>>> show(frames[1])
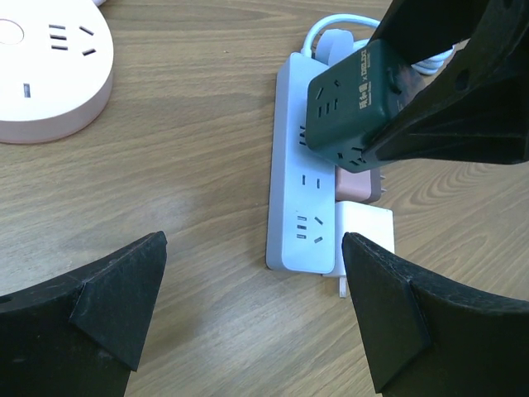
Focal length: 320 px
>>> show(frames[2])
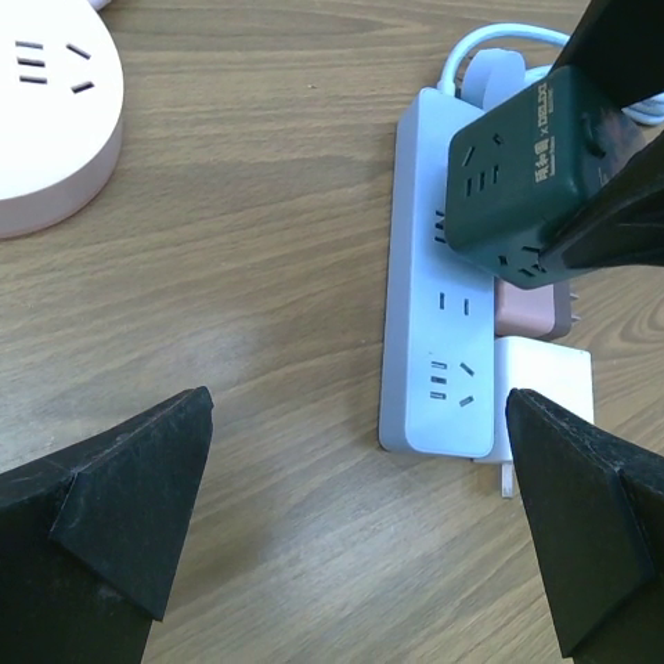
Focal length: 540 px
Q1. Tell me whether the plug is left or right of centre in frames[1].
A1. right

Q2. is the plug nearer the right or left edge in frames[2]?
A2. right

